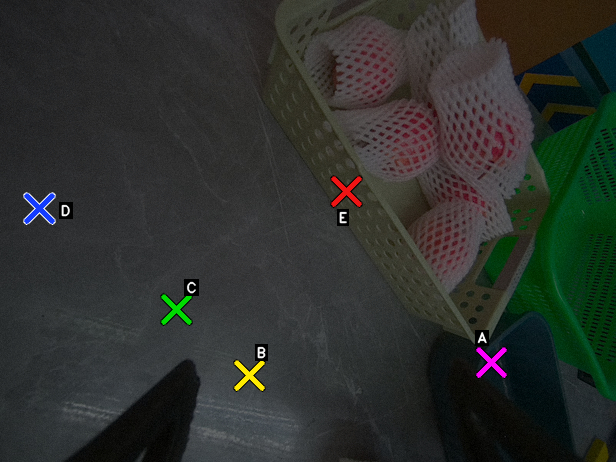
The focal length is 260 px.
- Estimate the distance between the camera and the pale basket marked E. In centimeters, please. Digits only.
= 22.1
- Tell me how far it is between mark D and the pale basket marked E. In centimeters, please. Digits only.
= 21.0
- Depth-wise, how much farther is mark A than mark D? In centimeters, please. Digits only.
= 17.3
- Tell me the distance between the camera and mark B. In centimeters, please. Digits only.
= 22.0
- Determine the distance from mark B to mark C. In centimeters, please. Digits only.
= 7.8
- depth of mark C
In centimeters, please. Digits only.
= 20.2
